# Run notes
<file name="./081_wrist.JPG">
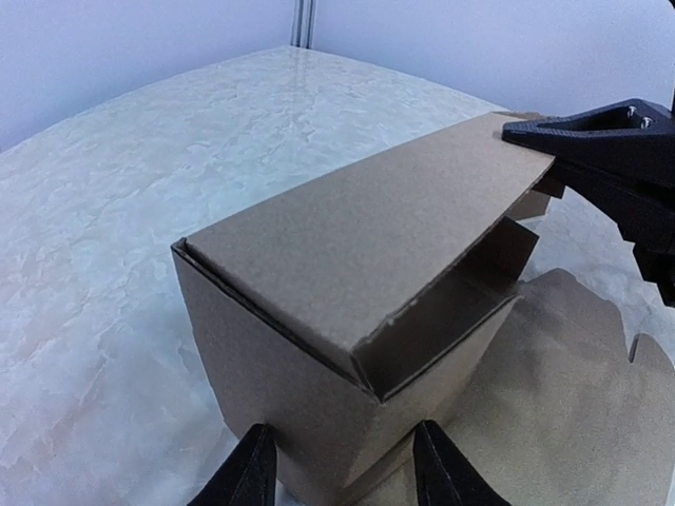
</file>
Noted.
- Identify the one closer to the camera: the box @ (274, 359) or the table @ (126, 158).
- the box
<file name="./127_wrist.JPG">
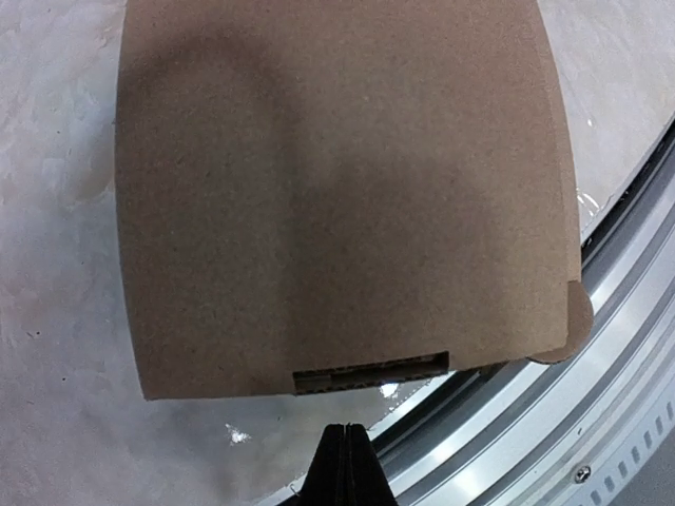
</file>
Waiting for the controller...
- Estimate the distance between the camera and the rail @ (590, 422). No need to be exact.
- 132mm
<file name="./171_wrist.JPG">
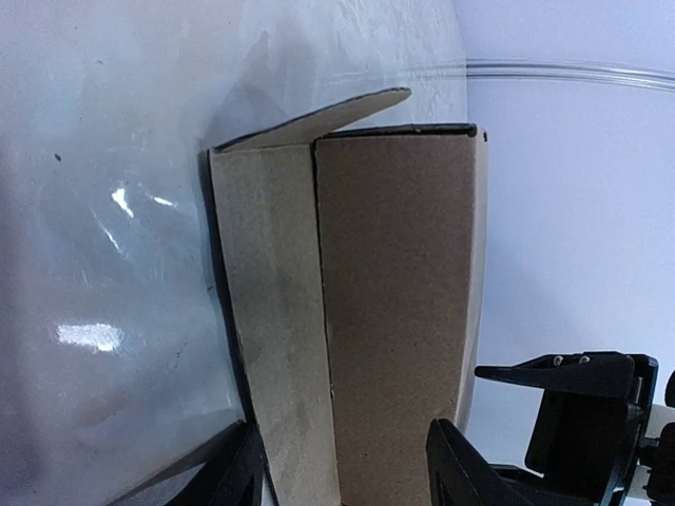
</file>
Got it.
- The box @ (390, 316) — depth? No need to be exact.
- 120mm
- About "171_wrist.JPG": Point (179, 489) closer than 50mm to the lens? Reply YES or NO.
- NO
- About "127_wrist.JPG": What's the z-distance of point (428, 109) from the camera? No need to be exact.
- 63mm
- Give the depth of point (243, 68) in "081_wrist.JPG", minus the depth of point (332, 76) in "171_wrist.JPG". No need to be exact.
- 352mm
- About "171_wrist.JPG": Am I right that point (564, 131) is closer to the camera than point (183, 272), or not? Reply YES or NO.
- NO
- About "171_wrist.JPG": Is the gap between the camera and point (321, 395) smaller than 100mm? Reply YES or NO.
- NO
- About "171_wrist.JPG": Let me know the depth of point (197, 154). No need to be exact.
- 74mm
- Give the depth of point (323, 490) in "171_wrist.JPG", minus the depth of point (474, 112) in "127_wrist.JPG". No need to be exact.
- 76mm
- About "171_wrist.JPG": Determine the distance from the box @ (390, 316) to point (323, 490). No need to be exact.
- 88mm
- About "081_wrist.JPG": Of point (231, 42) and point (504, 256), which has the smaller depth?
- point (504, 256)
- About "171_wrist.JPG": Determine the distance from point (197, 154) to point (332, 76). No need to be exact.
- 74mm
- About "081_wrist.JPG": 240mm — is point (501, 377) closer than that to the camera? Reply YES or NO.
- YES
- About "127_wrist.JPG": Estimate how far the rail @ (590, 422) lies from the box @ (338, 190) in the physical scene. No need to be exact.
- 163mm
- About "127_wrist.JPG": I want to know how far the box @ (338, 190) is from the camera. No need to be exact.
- 63mm
